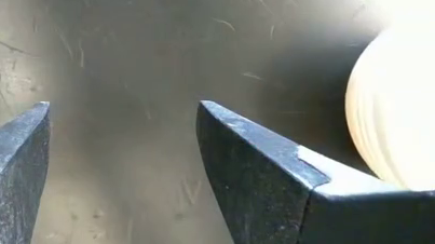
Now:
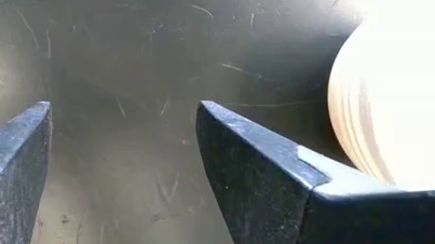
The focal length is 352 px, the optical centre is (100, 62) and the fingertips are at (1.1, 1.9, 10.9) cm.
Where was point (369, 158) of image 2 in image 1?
[383, 162]
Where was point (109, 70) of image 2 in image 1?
[135, 78]
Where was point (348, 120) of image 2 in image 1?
[363, 126]
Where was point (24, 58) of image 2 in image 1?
[58, 68]
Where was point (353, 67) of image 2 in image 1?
[369, 77]
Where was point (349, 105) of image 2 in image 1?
[364, 112]
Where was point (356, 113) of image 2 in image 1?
[371, 120]
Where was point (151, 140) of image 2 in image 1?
[173, 143]
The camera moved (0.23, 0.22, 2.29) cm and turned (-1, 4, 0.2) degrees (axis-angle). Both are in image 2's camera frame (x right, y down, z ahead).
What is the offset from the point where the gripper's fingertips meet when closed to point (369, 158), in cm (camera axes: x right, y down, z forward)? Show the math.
Match in image 1: (383, 162)
Lens distortion: small
With the camera's turn undone = (383, 162) rotated by (1, -4, -0.2) degrees = (344, 150)
Shift in x = 344 - 369 = -25 px
Pixels from centre = 344 - 100 = 244 px
Depth = (focal length × move right - pixels from centre × move ahead) / shift = (352 × 0.23 - 244 × 2.29) / (-25) = (80.96 - 558.76) / (-25) = -477.8 / (-25) = 19.1 cm
Right of the camera ≈ 14.9 cm
Down from the camera ≈ 5.2 cm
Offset = (right, down, depth) - fingertips = (14.9, 5.2, 19.1) - (1.1, 1.9, 10.9) = (13.8, 3.3, 8.2) cm
Between the fingers? no
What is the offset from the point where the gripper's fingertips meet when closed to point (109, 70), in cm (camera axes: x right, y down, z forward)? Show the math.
Match in image 1: (135, 78)
Lens distortion: small
With the camera's turn undone = (135, 78) rotated by (1, -4, -0.2) degrees = (110, 72)
Shift in y = 72 - 70 = 2 px, too small to triangulate
Estimated depth ≈ 24.0 cm
Right of the camera = (x - centre x) × depth / focal length = (109 - 100) × 24.0 / 352 = 0.6 cm
Down from the camera = (y - centre y) × depth / focal length = (70 - 62) × 24.0 / 352 = 0.5 cm
Offset = (right, down, depth) - fingertips = (0.6, 0.5, 24.0) - (1.1, 1.9, 10.9) = (-0.5, -1.4, 13.1) cm
Between the fingers? no
